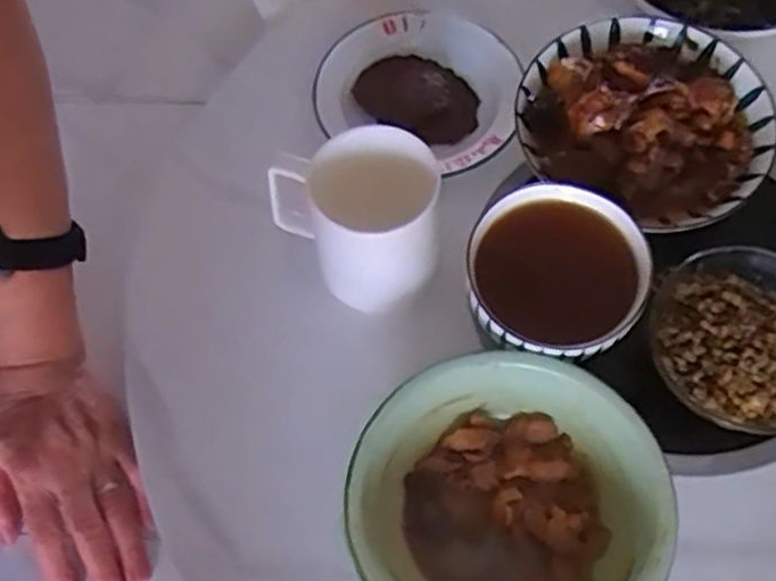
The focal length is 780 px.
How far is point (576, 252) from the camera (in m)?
0.46
